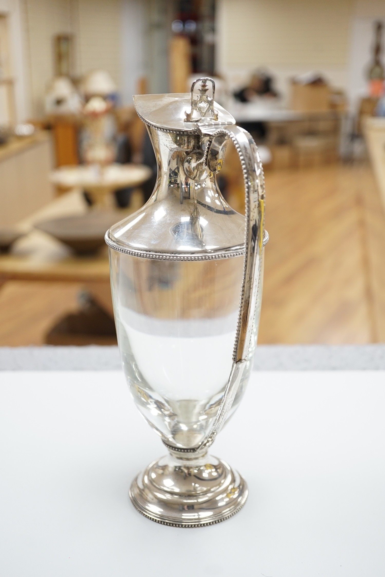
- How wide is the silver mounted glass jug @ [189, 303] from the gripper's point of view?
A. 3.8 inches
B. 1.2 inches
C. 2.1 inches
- A.
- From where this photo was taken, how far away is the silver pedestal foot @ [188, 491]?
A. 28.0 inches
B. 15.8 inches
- A.
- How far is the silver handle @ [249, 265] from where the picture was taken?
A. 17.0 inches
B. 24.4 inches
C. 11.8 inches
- B.
